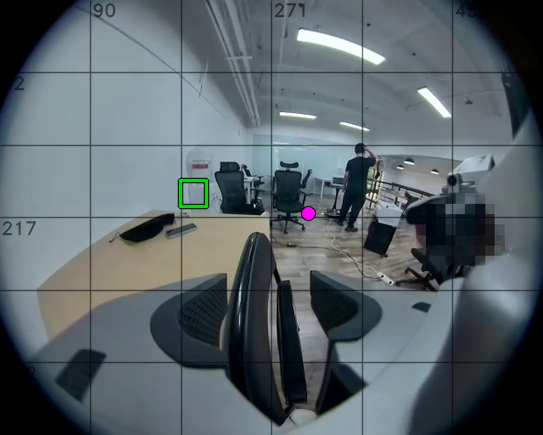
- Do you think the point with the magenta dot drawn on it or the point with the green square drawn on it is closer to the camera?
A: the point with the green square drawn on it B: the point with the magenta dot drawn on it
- A
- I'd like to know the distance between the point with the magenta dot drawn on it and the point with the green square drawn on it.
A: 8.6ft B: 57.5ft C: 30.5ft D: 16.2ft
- A
